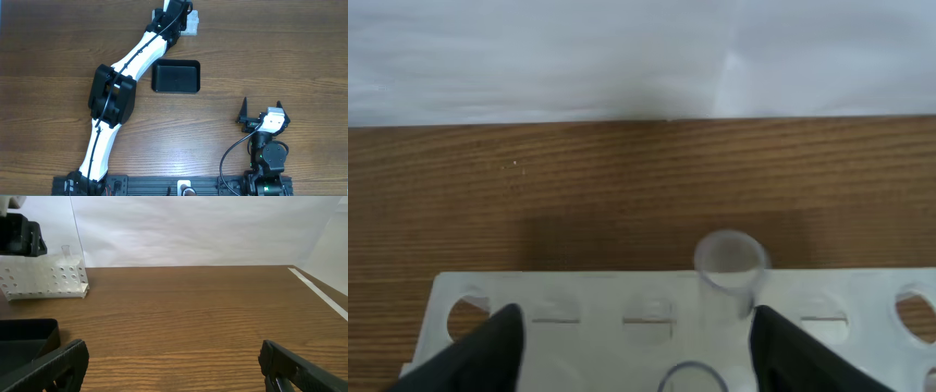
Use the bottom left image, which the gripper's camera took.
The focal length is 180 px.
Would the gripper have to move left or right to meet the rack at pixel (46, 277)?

For the rack at pixel (46, 277), it's left.

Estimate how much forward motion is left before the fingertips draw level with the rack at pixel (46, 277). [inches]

About 10.7 inches.

